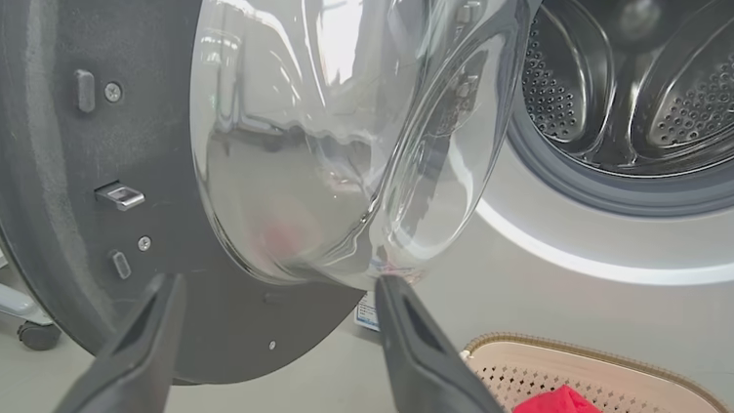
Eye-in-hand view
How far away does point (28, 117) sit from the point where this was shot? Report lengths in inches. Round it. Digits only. 6
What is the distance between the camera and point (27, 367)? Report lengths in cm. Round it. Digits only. 61
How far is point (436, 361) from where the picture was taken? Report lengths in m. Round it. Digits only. 0.08
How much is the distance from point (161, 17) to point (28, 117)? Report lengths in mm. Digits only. 67
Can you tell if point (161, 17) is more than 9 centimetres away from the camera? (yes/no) yes
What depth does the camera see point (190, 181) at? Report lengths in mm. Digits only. 227
